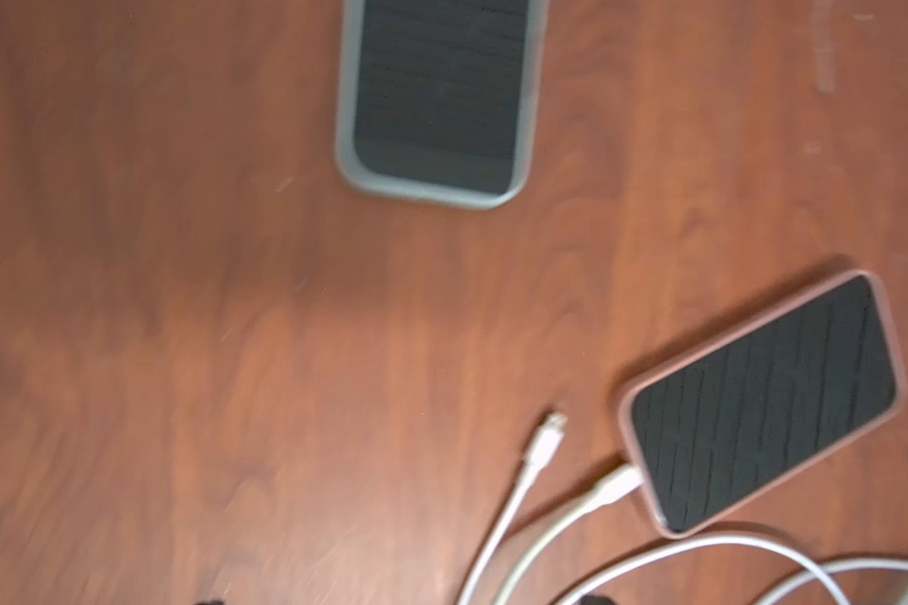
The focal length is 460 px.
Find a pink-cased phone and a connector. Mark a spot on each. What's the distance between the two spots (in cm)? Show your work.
Pink-cased phone: at (843, 277), depth ≈ 22.9 cm
Connector: at (621, 481), depth ≈ 21.2 cm
Offset in the image plane ≈ 15.1 cm
Depth offset = 22.9 - 21.2 = 1.7 cm
Total distance = √(offset in the image plane² + depth offset²) = √(15.1² + 1.7²) = 15.2 cm
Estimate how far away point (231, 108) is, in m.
0.175
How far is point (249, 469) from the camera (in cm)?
18.6
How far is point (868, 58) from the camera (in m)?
0.232
